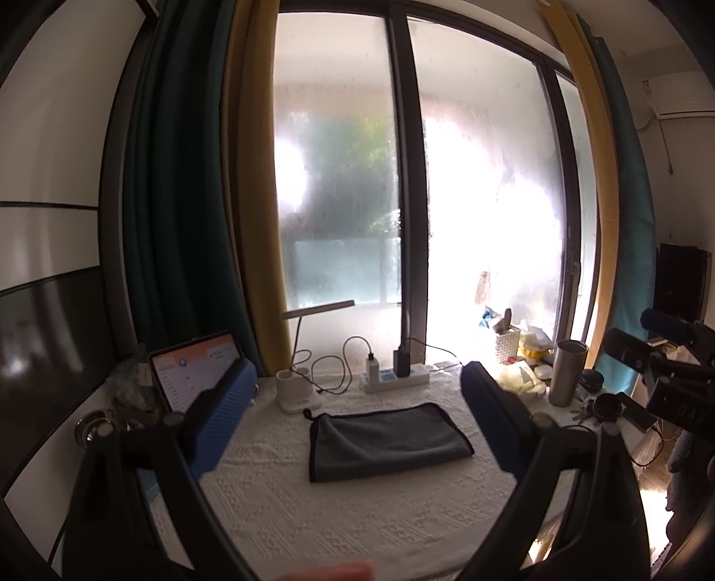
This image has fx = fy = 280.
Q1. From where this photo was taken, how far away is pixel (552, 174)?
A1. ~89.3 centimeters

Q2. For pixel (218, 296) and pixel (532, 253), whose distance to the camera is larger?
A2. Pixel (532, 253)

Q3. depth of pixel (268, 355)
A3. ~69.6 centimeters

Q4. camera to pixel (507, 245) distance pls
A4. ~91.0 centimeters

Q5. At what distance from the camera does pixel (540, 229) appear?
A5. ~93.3 centimeters

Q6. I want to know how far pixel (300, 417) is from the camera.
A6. ~56.3 centimeters

